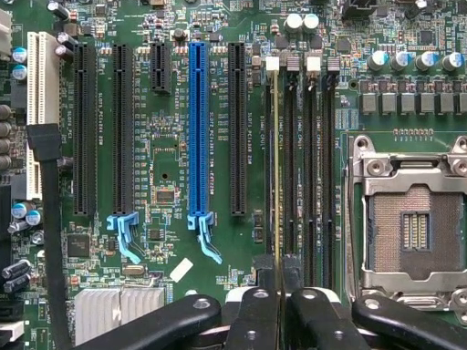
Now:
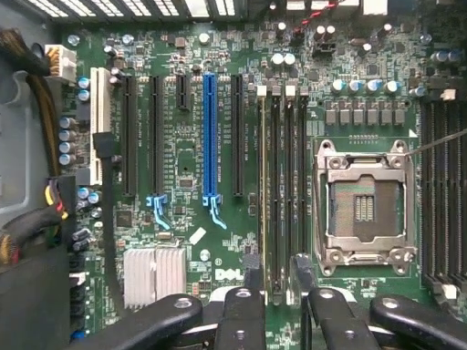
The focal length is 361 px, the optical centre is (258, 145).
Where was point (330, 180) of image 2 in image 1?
[368, 191]
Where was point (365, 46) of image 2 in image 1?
[418, 2]
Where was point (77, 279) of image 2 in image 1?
[8, 333]
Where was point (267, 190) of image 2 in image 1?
[279, 207]
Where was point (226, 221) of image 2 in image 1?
[222, 249]
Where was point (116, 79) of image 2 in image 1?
[65, 49]
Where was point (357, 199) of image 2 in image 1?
[405, 218]
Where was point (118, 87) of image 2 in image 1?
[69, 62]
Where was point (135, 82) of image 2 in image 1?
[94, 55]
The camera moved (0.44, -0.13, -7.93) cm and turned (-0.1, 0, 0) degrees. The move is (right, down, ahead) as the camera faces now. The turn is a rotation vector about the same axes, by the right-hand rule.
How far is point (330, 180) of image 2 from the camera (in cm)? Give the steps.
In image 1: (368, 191)
Lens distortion: small
With the camera's turn undone = (368, 191) rotated by (0.1, 0, 0) degrees = (368, 190)
Parallax in x = 368 - 330 = 38 px
Pixels from centre = 368 - 258 = 110 px
Depth = (focal length * move right - pixels from centre * move ahead) / parallax = (361 * 0.44 - 110 * (-7.93)) / 38 = (158.84 - (-872.3)) / 38 = 1031.14 / 38 = 27.1 cm
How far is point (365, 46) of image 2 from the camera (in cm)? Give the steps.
In image 1: (418, 2)
Lens distortion: small
With the camera's turn undone = (418, 2) rotated by (0.1, 0, 0) degrees = (418, 1)
Parallax in x = 418 - 365 = 53 px
Pixels from centre = 418 - 258 = 160 px
Depth = (focal length * move right - pixels from centre * move ahead) / parallax = (361 * 0.44 - 160 * (-7.93)) / 53 = (158.84 - (-1268.8)) / 53 = 1427.64 / 53 = 26.9 cm
